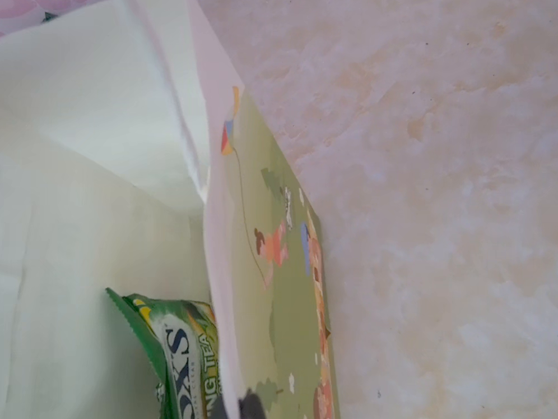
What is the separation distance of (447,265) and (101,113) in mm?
281

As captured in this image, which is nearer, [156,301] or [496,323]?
[156,301]

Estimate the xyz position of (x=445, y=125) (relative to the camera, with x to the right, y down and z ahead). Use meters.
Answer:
(0.145, -0.070, 0.354)

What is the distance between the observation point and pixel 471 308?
312 mm

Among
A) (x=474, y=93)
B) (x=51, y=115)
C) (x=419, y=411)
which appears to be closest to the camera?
(x=51, y=115)

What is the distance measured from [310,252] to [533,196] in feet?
0.620

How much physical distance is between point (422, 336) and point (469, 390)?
0.044 m

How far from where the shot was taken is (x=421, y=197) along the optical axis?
342mm

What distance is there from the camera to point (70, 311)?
0.179 meters

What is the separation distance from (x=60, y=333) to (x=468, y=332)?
0.932ft

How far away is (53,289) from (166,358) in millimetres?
72

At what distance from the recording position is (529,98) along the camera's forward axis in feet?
1.131

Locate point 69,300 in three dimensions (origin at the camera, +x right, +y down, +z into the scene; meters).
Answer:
(-0.107, 0.044, 0.180)

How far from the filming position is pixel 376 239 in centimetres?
34.0

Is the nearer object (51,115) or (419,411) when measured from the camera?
(51,115)

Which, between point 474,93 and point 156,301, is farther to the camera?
point 474,93

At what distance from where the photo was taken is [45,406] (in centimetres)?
16.1

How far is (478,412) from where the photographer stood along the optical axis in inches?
11.53

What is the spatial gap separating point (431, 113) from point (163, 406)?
1.031ft

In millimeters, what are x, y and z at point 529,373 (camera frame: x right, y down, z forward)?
(176, 109, 293)

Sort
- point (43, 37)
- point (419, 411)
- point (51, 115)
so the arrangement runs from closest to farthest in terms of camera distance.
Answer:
point (43, 37) → point (51, 115) → point (419, 411)

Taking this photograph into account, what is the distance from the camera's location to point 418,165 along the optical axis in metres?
0.350

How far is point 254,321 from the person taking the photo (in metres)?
0.121
